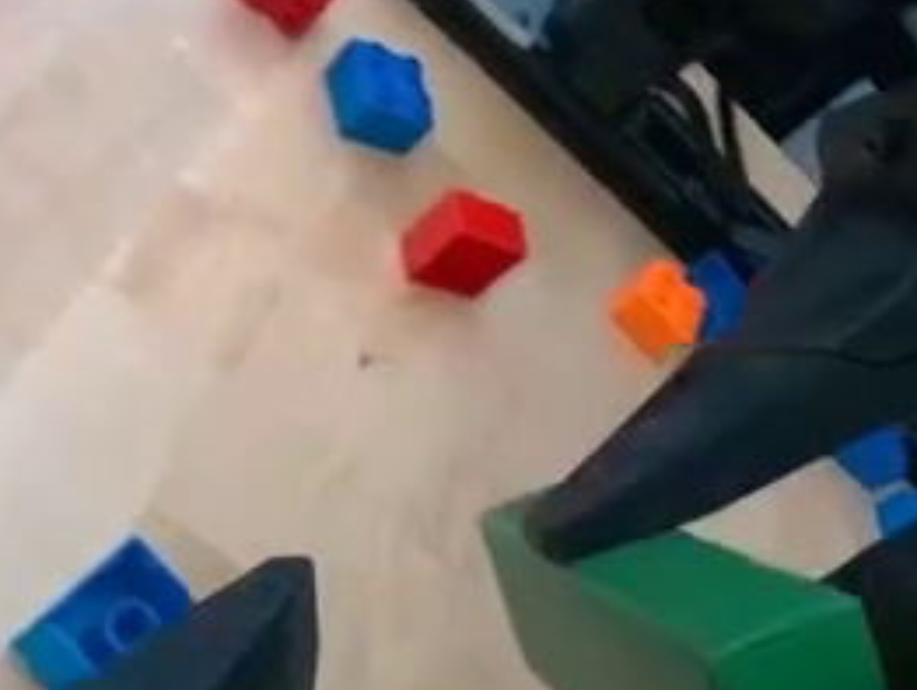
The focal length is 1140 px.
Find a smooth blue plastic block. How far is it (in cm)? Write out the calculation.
Location: (379, 99)
Edge pixels: (328, 80), (431, 114)
Apparent size = √((431 − 328)² + (114 − 80)²) = 108 px
Actual size ≈ 3.9 cm
Distance from the camera = focal length × actual size ÷ apparent size = 1140 × 3.9 ÷ 108 = 41.2 cm
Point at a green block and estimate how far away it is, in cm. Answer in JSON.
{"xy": [705, 656], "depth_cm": 9.3}
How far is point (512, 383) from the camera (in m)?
0.42
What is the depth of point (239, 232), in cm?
35.8
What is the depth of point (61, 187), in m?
0.32
